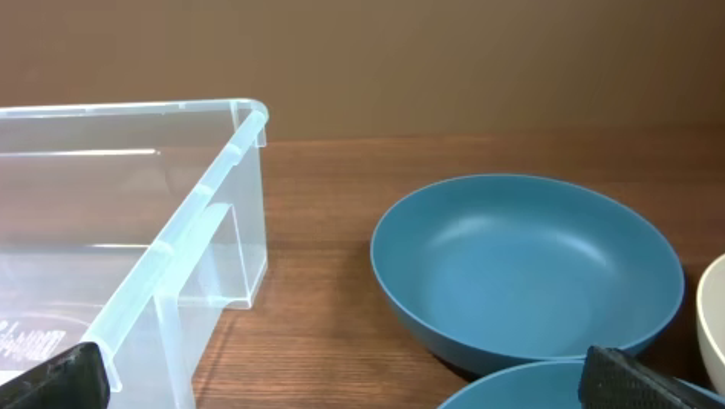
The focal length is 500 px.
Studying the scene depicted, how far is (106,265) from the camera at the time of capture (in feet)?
1.397

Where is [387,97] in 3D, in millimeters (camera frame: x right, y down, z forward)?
(30, -129, 595)

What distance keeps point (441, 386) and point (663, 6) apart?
481 millimetres

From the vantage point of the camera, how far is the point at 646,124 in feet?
1.971

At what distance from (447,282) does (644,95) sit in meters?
0.382

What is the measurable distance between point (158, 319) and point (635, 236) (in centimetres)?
31.9

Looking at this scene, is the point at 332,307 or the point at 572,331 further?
the point at 332,307

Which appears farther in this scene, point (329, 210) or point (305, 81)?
point (305, 81)

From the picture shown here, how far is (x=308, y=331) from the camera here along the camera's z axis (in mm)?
351

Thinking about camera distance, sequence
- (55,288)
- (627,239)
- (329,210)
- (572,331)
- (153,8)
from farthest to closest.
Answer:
(153,8) > (329,210) > (55,288) > (627,239) > (572,331)

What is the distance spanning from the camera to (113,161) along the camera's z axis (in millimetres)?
401

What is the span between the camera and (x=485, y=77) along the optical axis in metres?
0.577

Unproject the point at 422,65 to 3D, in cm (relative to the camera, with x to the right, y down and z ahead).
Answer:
(7.0, -16.2, 57.2)

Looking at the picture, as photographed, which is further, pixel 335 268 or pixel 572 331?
pixel 335 268

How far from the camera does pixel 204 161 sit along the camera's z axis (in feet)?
1.289

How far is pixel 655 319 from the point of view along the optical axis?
289 mm

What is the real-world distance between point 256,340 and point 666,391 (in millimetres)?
305

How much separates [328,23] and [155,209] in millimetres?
281

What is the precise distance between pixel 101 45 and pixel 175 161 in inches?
11.25

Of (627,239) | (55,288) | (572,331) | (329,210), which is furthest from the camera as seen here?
(329,210)

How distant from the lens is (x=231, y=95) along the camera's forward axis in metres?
0.602

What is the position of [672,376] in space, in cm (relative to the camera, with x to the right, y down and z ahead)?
(18.7, 10.4, 30.4)

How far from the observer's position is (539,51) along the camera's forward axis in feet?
1.833
